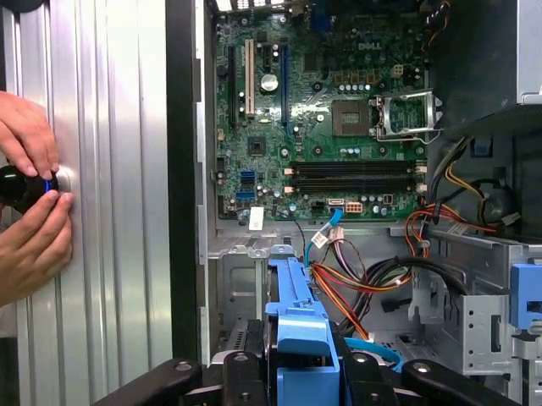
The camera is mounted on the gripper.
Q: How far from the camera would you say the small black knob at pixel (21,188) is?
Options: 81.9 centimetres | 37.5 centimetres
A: 37.5 centimetres
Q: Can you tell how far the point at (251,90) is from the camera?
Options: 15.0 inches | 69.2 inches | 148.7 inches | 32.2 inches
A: 15.0 inches
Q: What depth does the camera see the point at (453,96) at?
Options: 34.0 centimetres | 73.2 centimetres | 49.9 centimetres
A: 34.0 centimetres
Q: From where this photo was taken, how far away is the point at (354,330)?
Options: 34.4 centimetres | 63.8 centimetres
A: 34.4 centimetres
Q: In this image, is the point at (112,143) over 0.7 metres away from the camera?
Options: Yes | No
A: No
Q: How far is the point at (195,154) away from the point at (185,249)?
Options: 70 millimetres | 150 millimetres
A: 70 millimetres
